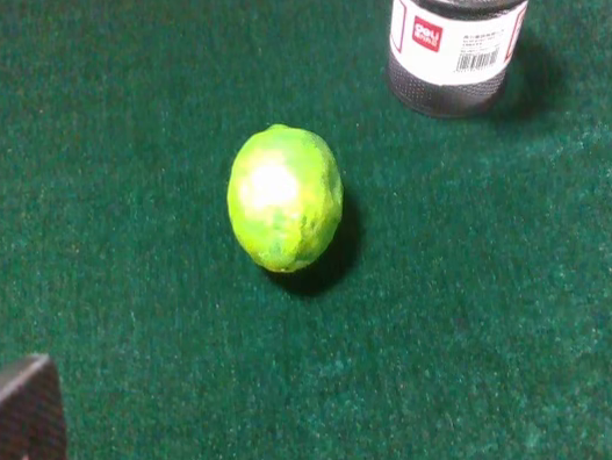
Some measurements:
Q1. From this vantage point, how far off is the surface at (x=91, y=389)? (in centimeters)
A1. Approximately 37.1 cm.

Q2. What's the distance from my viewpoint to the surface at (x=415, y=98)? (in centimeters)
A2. Looks like 46.1 cm.

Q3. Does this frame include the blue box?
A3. No

